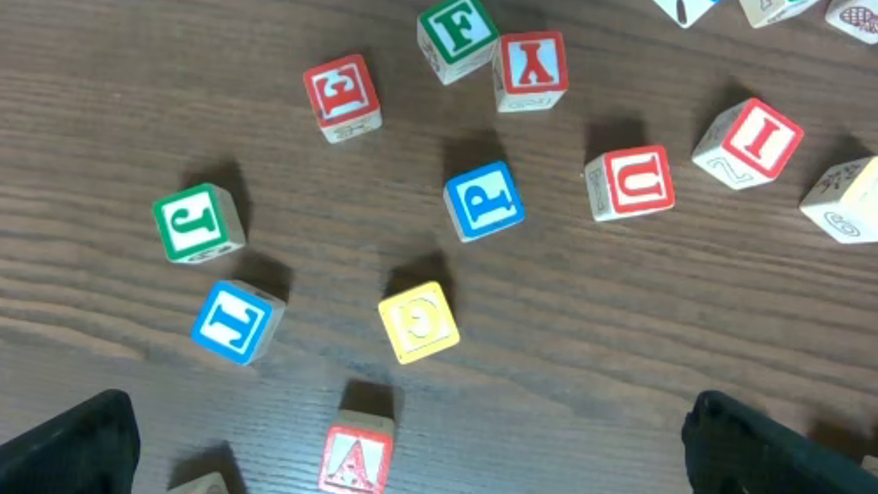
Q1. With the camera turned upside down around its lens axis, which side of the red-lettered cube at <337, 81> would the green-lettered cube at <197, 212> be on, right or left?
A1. right

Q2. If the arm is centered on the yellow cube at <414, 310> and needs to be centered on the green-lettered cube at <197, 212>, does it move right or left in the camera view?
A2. left

